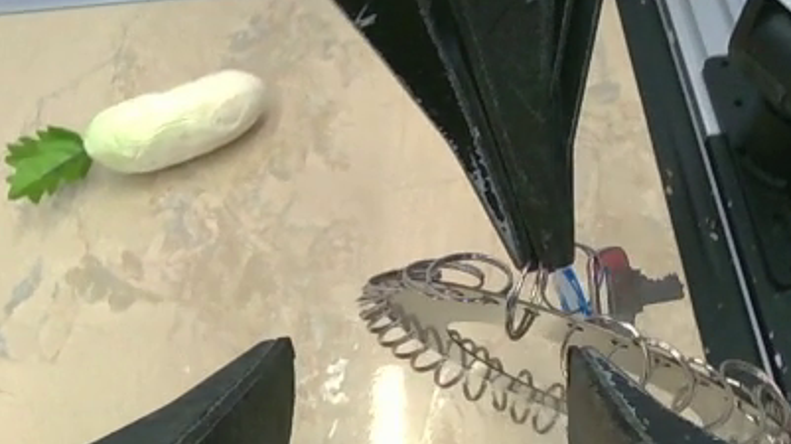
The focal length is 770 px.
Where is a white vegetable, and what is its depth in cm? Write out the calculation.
Pixel: (162, 129)
Opposite edges: (86, 152), (263, 97)
Size in pixels = sqrt((263 - 86)**2 + (152 - 97)**2) = 185 px
Physical size ~ 12.7 cm
Distance from the camera = focal length * physical size / size in pixels = 770 * 12.7 / 185 = 52.9 cm
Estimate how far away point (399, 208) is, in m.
0.54
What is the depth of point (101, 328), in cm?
49.9
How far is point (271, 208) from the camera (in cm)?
54.5
